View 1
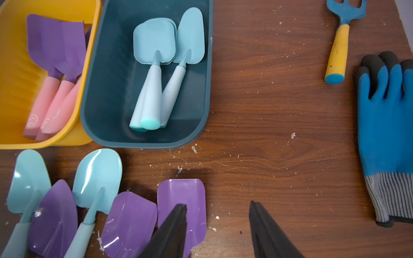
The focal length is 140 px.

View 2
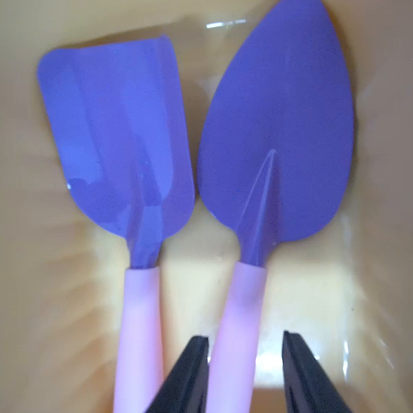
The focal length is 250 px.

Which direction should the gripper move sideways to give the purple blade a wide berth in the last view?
Left.
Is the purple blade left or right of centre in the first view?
Left.
